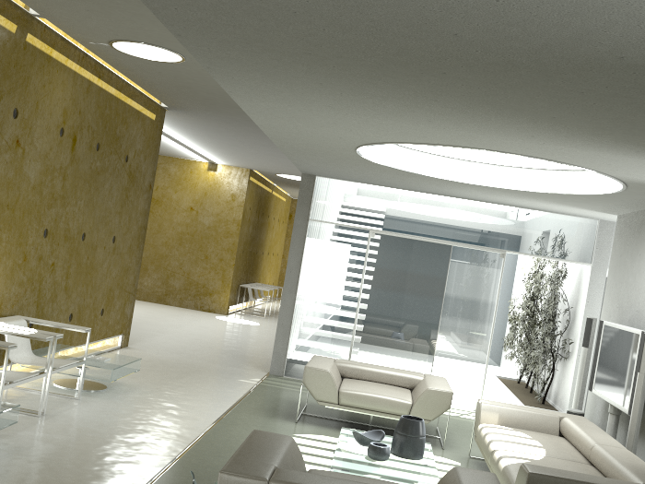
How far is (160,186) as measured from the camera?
60.0 feet

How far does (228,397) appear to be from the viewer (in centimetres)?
875

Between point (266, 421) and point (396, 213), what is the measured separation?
388 cm

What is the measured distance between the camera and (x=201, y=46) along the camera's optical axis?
177 inches

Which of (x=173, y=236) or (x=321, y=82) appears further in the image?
(x=173, y=236)

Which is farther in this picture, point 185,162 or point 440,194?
point 185,162

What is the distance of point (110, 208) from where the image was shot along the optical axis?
31.8 ft

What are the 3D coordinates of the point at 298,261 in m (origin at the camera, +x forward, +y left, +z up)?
(10.83, 0.32, -0.26)

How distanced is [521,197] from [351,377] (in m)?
2.90

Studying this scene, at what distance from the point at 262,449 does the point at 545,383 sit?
8112mm

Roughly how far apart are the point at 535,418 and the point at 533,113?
357cm

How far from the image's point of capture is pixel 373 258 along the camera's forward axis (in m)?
10.7

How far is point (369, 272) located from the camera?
422 inches

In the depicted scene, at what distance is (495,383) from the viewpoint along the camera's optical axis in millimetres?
13214

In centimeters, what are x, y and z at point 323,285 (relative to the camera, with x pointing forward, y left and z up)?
(1079, -2, -57)

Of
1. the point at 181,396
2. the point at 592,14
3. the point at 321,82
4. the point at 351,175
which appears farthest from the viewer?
the point at 351,175

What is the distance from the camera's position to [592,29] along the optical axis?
10.3ft

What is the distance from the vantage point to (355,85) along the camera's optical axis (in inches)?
191

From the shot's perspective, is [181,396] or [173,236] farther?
[173,236]

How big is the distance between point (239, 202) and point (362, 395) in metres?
10.7

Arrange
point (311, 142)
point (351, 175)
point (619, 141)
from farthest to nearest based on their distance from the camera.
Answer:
1. point (351, 175)
2. point (311, 142)
3. point (619, 141)

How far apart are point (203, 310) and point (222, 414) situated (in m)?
10.4

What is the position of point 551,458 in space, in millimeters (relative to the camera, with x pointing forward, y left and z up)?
(6217, -1750, -1656)
